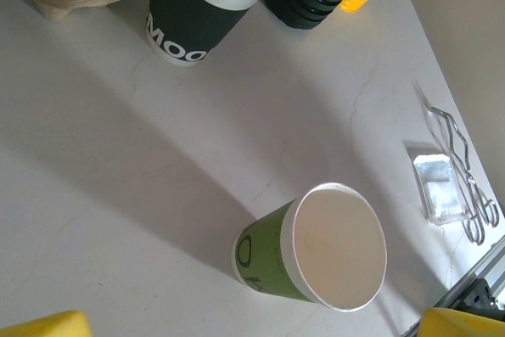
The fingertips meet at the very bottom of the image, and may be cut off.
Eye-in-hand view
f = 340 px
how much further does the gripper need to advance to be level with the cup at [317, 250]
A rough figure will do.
Roughly 17 cm ahead of the tips.

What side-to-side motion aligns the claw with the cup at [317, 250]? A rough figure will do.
I'd say 5 cm right.

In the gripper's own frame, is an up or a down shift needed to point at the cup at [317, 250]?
The gripper should go down.

